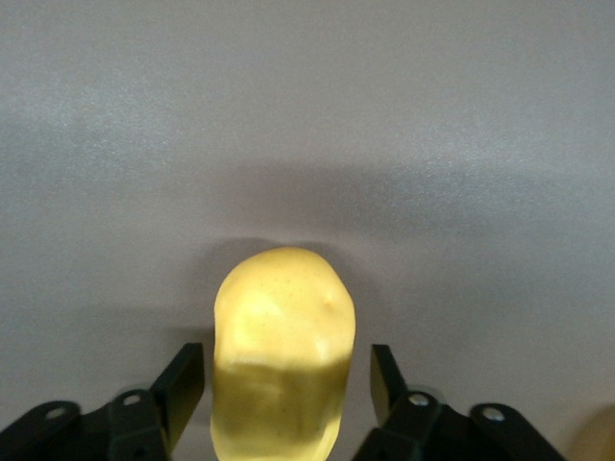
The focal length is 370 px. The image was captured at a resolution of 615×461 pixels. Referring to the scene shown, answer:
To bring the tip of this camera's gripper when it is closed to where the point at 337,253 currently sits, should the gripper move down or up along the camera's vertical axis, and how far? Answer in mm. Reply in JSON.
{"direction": "up", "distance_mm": 54}

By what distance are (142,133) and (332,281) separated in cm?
9.6

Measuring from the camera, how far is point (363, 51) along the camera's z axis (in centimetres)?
15.2

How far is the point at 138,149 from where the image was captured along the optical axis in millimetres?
150

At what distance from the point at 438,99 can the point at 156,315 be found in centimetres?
15.4

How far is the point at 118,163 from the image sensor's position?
0.492ft

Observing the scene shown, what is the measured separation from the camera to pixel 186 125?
0.150 meters

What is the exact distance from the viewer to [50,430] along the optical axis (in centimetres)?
9.5

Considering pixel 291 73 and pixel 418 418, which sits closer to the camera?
pixel 418 418

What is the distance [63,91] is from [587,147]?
0.225 m

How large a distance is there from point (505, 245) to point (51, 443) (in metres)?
0.182

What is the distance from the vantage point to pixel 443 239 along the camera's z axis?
0.169 m

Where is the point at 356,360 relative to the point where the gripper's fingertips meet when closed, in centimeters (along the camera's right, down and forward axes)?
(3.2, -0.2, 1.2)

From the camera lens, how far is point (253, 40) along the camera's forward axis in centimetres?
14.7

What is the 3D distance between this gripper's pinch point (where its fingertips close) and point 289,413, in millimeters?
37

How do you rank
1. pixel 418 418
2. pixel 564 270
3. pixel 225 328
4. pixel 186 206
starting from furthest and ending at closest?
pixel 564 270
pixel 186 206
pixel 225 328
pixel 418 418

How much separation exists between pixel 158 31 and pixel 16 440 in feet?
0.460

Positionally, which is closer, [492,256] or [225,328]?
[225,328]

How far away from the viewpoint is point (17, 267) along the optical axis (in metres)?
0.153

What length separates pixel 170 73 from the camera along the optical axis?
14.6 cm

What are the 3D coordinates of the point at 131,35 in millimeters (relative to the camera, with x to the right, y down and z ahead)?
(-69, -77, 142)

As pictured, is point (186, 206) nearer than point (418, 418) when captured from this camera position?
No

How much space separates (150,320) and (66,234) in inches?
1.94

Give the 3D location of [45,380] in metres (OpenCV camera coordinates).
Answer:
(-0.116, 0.064, 0.162)

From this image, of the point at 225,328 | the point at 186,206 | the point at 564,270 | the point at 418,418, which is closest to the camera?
the point at 418,418

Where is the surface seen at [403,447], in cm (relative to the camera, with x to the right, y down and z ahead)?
(2.1, 4.9, 8.5)

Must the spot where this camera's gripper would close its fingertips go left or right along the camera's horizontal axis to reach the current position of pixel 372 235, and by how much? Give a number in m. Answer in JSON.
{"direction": "right", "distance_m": 0.038}
